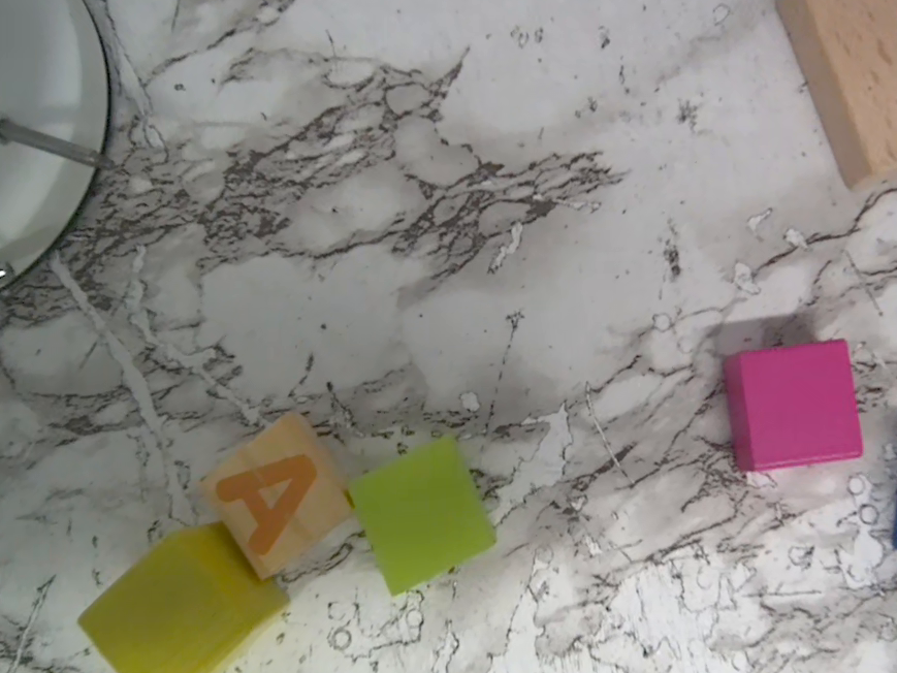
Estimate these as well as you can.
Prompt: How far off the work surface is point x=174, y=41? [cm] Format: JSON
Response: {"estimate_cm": 0.0}

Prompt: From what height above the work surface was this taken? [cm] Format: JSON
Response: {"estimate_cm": 19.8}

